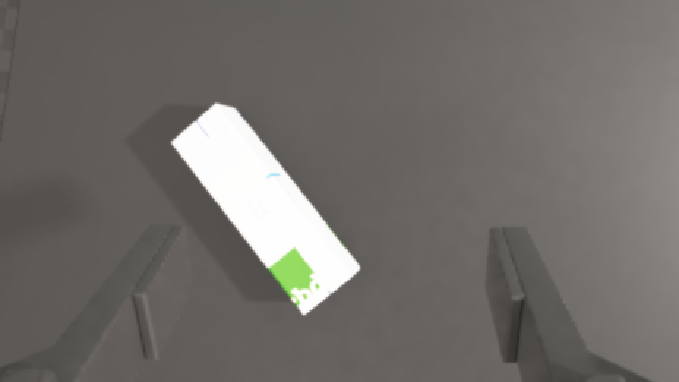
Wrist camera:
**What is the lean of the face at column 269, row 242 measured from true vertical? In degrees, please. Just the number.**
90

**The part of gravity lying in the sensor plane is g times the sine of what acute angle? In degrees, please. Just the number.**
12

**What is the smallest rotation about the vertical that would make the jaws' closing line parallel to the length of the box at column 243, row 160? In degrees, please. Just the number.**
51

